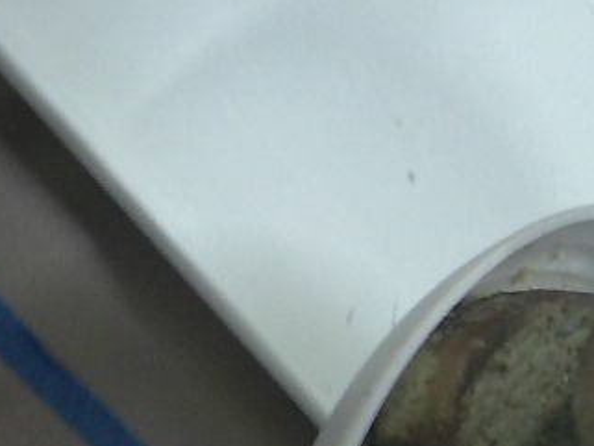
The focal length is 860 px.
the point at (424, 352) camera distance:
16 cm
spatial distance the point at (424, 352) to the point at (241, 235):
8 cm
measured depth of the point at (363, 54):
26 cm
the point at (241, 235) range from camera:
23 cm
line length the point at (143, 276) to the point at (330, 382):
6 cm
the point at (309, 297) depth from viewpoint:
24 cm
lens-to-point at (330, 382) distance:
24 cm
